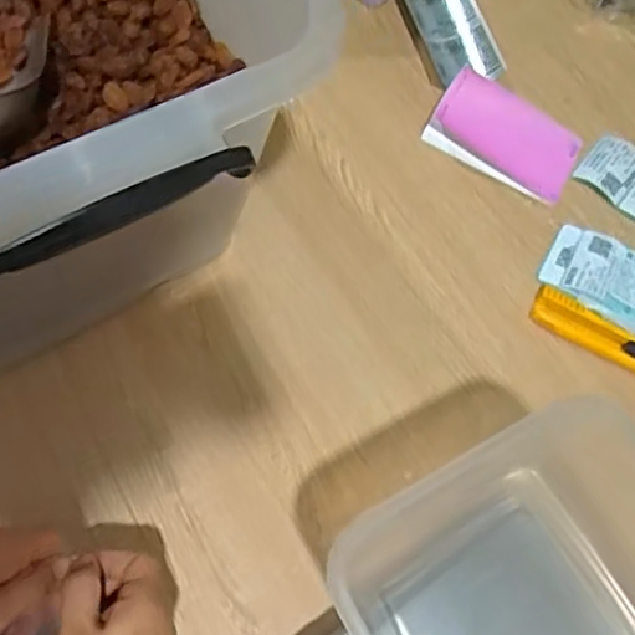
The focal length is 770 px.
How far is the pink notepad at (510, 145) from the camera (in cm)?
67.3
